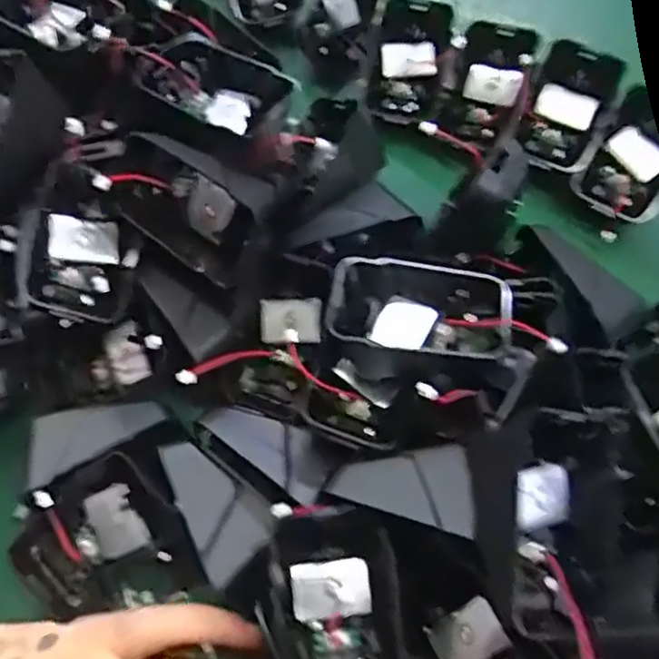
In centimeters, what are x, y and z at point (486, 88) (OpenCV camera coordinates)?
(8.9, -13.6, 38.6)

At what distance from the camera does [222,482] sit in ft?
0.921

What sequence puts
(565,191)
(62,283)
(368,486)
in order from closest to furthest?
1. (368,486)
2. (62,283)
3. (565,191)

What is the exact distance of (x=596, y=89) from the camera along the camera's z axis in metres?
0.373

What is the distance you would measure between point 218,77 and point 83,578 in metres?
0.238

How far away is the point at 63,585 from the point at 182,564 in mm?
51

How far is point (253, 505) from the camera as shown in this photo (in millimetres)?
276

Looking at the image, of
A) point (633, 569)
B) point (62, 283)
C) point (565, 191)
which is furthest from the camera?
point (565, 191)

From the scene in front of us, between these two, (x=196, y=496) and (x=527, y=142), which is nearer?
(x=196, y=496)

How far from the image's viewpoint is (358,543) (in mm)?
258

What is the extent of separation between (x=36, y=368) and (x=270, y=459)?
0.413 ft

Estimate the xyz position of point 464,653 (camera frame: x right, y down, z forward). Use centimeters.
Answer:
(5.1, 12.2, 25.8)

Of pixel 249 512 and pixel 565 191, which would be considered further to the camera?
pixel 565 191

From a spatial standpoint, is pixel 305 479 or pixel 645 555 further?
pixel 305 479

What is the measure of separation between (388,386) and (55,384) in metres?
0.159

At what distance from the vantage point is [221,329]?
1.000 ft

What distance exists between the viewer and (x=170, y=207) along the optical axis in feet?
0.999

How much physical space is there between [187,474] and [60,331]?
98 millimetres

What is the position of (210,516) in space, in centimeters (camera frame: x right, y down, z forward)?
(-4.8, 7.5, 27.2)

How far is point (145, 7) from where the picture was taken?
0.390m

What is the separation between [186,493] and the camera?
0.912 feet

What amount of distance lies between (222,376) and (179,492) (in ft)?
0.182

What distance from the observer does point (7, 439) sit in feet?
1.065
